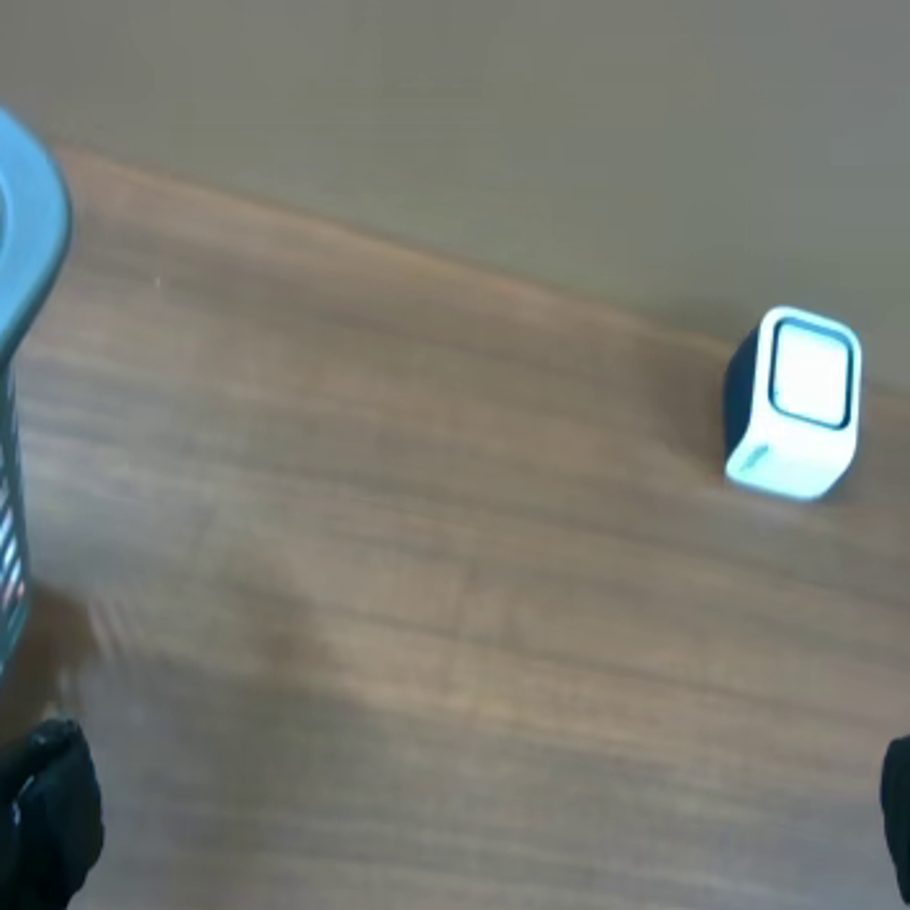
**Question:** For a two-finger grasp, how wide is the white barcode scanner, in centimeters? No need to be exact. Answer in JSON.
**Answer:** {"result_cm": 10}

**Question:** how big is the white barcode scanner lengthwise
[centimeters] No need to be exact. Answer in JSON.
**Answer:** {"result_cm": 15}

